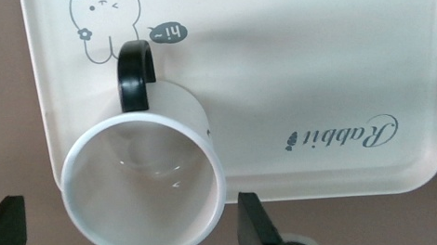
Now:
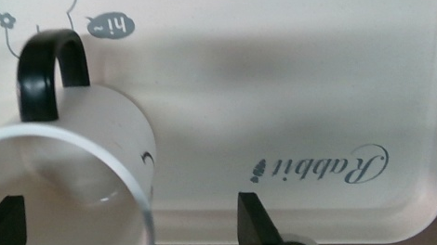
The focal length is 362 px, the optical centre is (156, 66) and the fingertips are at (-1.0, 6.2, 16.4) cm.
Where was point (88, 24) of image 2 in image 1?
[150, 33]
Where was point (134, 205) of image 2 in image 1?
[202, 171]
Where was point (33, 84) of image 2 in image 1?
[131, 84]
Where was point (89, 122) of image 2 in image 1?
[170, 108]
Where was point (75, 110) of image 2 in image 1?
[156, 101]
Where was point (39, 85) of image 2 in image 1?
[134, 84]
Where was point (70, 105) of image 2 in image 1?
[150, 97]
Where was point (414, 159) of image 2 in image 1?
[419, 124]
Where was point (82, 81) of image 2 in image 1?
[150, 78]
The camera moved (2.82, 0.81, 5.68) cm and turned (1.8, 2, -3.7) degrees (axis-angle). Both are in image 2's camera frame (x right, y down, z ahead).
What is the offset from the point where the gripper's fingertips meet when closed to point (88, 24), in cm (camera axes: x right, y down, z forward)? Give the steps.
Same point in image 1: (150, 33)
Lens distortion: small
Without the rotation = (150, 33) rotated by (-1.8, -2, 3.7) degrees = (139, 44)
Disparity in x = 139 - 88 = 51 px
Pixels from centre = 139 - 156 = -17 px
Depth = (focal length × move right - pixels from centre × move ahead) / disparity = (362 × 2.82 - (-17) × 5.68) / 51 = (1020.84 - (-96.56)) / 51 = 1117.4 / 51 = 21.9 cm
Right of the camera = (x - centre x) × depth / focal length = (88 - 156) × 21.9 / 362 = -4.1 cm
Down from the camera = (y - centre y) × depth / focal length = (24 - 66) × 21.9 / 362 = -2.5 cm
From the fingertips = (right, down, depth) - fingertips = (-4.1, -2.5, 21.9) - (-1.0, 6.2, 16.4) = (-3.1, -8.7, 5.5) cm
If I closed now, would that point be between the fingertips? no
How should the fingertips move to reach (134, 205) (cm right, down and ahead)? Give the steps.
Same point in image 1: (202, 171)
Lens distortion: small
Without the rotation = (202, 171) rotated by (-1.8, -2, 3.7) degrees = (182, 185)
Disparity in x = 182 - 134 = 48 px
Pixels from centre = 182 - 156 = 26 px
Depth = (focal length × move right - pixels from centre × move ahead) / disparity = (362 × 2.82 - 26 × 5.68) / 48 = (1020.84 - 147.68) / 48 = 873.16 / 48 = 18.2 cm
Right of the camera = (x - centre x) × depth / focal length = (134 - 156) × 18.2 / 362 = -1.1 cm
Down from the camera = (y - centre y) × depth / focal length = (205 - 66) × 18.2 / 362 = 7.0 cm
From the fingertips = (right, down, depth) - fingertips = (-1.1, 7.0, 18.2) - (-1.0, 6.2, 16.4) = (-0.1, 0.8, 1.8) cm
If I closed now, would that point be between the fingertips? no
